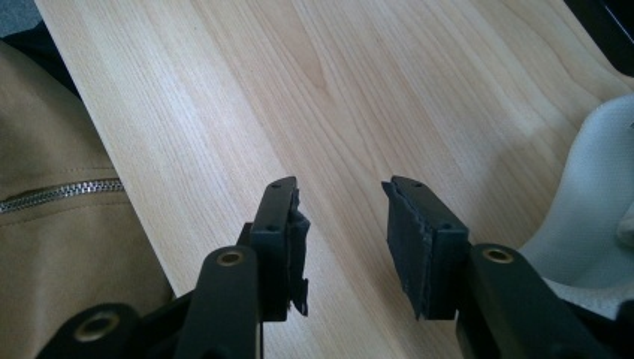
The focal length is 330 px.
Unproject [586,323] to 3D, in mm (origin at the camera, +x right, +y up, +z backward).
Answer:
(50, -27, -59)

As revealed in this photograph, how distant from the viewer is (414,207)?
0.084 meters

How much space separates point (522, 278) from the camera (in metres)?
0.061

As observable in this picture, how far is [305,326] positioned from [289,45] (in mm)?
147

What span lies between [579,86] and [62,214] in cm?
27.7

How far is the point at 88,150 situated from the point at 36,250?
60mm

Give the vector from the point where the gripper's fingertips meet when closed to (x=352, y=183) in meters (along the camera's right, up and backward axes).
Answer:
(0.009, 0.005, -0.051)

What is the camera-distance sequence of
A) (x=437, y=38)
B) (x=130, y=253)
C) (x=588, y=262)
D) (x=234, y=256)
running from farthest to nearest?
(x=130, y=253) > (x=437, y=38) > (x=588, y=262) > (x=234, y=256)

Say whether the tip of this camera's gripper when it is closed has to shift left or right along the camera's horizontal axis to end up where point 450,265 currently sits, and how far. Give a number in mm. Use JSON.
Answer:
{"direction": "right", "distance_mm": 21}

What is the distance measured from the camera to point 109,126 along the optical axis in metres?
0.186

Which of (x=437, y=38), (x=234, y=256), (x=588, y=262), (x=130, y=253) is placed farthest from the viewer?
(x=130, y=253)

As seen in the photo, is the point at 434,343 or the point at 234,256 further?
the point at 434,343

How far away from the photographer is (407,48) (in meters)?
0.168

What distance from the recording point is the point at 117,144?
0.184 meters

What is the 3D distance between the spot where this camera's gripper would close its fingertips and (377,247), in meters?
0.058

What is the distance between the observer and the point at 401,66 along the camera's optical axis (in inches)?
6.59

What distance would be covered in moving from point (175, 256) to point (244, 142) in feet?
0.232

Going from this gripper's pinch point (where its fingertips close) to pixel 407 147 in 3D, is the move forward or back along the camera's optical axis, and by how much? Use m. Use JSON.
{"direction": "forward", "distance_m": 0.050}

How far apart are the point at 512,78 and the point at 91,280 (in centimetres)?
24.3

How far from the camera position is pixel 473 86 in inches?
6.36

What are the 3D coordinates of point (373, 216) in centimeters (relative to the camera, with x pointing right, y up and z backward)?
(2.8, -1.8, -16.1)

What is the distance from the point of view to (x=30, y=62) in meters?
0.212

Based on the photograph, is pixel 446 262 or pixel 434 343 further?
pixel 434 343

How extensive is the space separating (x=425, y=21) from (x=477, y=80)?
0.041 metres

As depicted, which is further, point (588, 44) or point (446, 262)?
point (588, 44)

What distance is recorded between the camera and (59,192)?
0.597 ft

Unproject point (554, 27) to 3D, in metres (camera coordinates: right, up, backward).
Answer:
(0.118, 0.075, -0.160)
